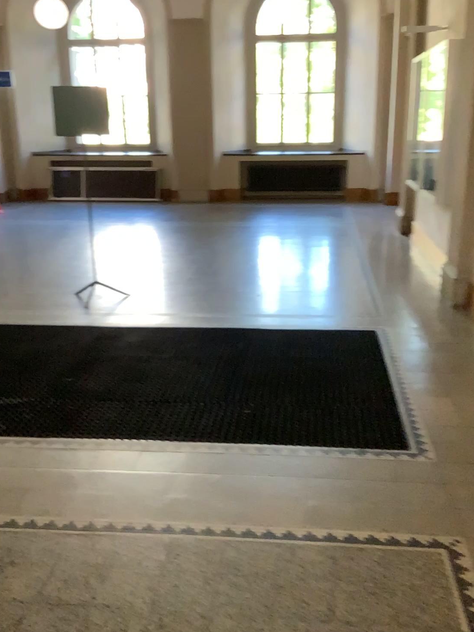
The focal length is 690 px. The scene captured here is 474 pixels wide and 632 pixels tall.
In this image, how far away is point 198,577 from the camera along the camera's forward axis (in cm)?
240

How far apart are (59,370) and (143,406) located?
810mm

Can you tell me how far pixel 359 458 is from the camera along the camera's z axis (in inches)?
127

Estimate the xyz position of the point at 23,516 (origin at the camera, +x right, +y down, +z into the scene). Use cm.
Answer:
(-86, 81, 279)

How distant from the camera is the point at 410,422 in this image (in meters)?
3.59

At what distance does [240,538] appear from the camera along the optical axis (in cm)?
262

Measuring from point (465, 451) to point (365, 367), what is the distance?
3.84 ft

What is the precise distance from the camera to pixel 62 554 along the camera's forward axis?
2545mm

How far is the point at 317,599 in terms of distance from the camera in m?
2.28

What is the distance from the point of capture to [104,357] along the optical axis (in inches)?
180

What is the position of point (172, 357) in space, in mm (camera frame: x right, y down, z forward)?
(-425, 277, 4551)

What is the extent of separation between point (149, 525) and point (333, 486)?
810 mm

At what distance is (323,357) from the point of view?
4.53 m

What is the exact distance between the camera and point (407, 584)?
234 centimetres

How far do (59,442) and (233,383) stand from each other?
113 centimetres

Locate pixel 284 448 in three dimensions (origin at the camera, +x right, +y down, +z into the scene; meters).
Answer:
(0.23, 0.64, 3.33)
